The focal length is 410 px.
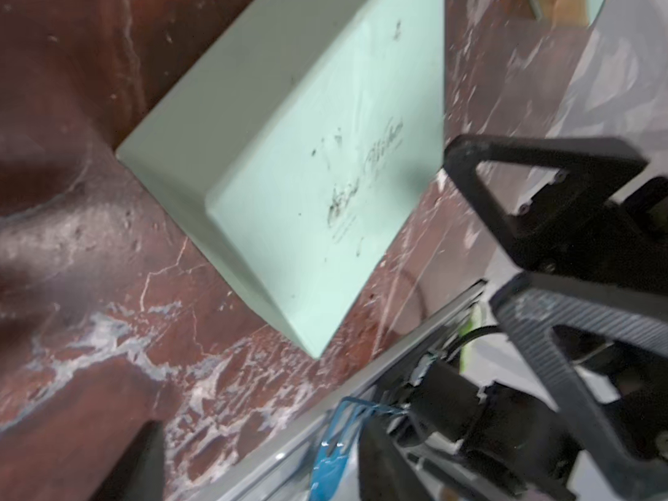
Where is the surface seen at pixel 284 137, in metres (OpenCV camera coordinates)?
(-0.011, -0.022, 0.085)

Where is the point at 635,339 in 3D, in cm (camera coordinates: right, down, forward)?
(7.5, 2.0, 12.5)

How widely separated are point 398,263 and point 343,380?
89 mm

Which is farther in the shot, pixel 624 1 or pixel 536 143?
pixel 624 1

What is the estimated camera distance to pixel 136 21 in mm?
81

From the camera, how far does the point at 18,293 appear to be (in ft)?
0.28

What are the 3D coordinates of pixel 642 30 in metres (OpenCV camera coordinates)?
(0.411, -0.285, 0.622)

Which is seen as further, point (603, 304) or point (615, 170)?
point (615, 170)

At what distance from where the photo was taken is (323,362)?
0.884 feet

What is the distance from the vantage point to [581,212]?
0.670 ft

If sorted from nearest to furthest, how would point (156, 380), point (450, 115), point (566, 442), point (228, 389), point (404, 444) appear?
point (156, 380), point (228, 389), point (450, 115), point (566, 442), point (404, 444)

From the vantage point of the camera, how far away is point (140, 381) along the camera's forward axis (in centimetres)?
13.2

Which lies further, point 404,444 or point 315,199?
point 404,444

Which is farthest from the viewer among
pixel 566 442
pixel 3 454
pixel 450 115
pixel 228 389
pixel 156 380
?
pixel 566 442

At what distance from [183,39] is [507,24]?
272 millimetres

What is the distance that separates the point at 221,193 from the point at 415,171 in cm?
9.5

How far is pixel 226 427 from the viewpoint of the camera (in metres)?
0.20

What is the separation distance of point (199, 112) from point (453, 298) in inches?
20.56

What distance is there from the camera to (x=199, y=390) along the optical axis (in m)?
0.17

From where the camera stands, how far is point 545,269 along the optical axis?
0.715 feet

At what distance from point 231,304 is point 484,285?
0.65 meters

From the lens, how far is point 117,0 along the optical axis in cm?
7.5

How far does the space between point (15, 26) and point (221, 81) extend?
42 millimetres
